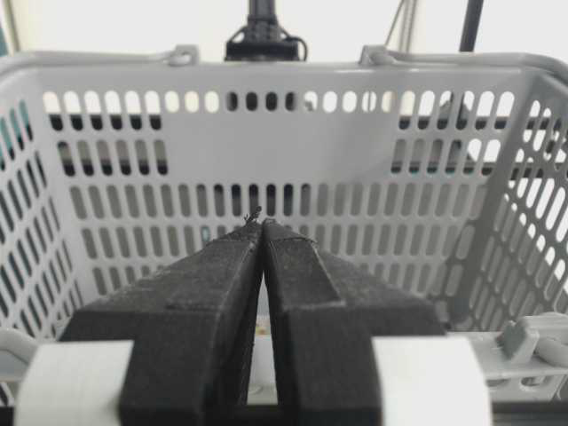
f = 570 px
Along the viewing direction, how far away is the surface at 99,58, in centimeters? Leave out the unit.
36.5
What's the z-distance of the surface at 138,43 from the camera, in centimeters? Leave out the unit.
108.0
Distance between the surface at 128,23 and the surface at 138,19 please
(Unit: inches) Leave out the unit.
0.9
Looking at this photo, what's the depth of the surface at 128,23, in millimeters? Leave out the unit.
1063
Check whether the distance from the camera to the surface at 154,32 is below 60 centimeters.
No.
